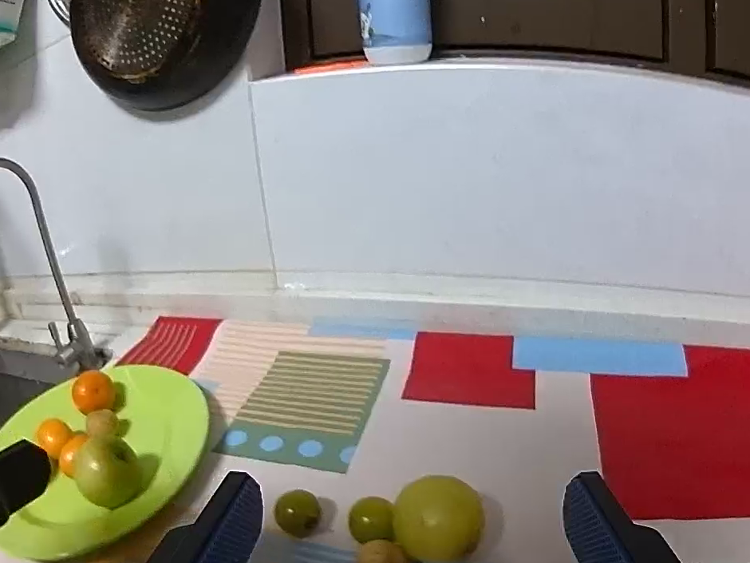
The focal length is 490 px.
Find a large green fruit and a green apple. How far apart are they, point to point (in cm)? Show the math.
Large green fruit: at (438, 515), depth ~ 23.8 cm
Green apple: at (110, 478), depth ~ 26.3 cm
Offset across the image ~ 20.6 cm
Depth offset = 26.3 - 23.8 = 2.5 cm
Straight-line distance = sqrt(offset across the image**2 + depth offset**2) = sqrt(20.6**2 + 2.5**2) = 20.8 cm
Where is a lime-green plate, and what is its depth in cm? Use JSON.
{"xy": [163, 410], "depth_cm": 36.4}
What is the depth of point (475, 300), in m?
0.434
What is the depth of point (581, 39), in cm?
36.6
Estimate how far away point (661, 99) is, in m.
0.322
